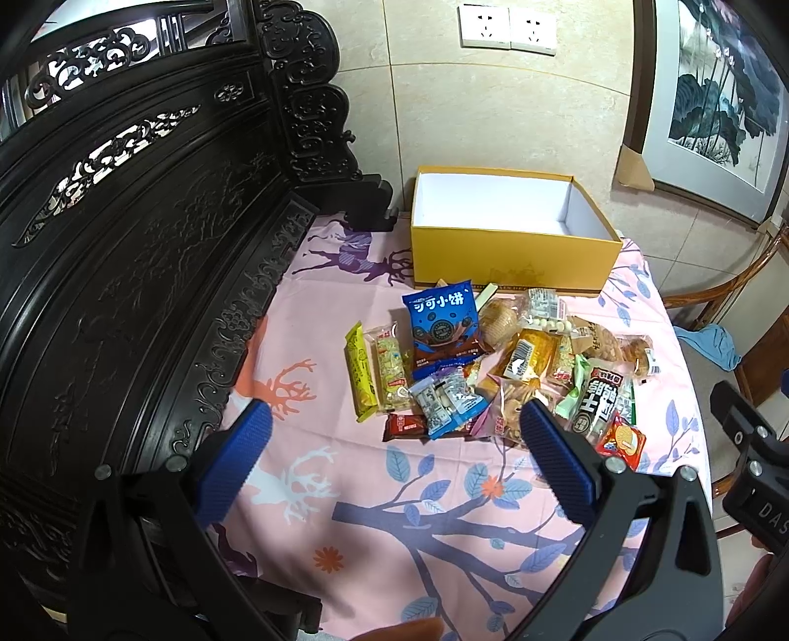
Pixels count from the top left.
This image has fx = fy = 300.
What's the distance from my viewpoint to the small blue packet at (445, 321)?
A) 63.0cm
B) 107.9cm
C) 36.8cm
C
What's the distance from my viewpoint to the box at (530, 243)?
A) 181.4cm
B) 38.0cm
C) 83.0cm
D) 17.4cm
B
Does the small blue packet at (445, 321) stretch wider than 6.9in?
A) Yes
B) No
B
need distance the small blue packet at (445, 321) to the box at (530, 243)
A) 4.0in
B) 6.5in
B
